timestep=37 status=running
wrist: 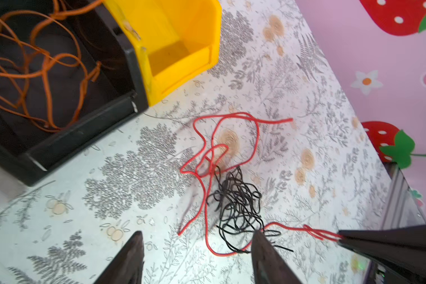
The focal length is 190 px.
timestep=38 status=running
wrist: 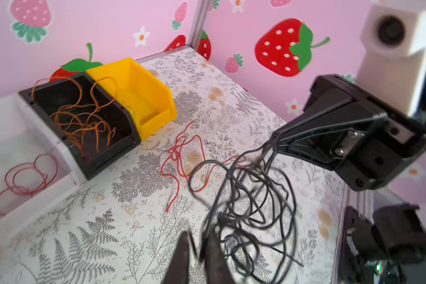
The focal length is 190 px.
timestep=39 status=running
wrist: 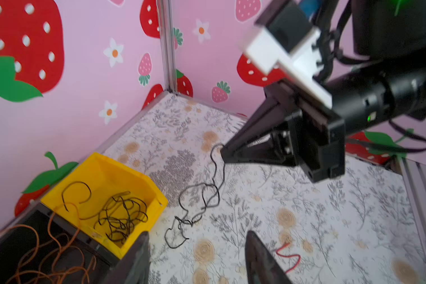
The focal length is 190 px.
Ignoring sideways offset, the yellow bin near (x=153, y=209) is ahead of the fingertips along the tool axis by 200 mm.
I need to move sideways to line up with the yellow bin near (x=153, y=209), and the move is 84 mm to the left.
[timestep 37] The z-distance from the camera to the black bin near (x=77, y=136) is 164 mm.
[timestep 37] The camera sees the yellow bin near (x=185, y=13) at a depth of 250 mm.
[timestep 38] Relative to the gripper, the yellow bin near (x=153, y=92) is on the left.
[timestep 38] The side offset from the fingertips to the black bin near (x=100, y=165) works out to 175 mm to the left.
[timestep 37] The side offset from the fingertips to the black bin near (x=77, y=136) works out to 104 mm to the left.
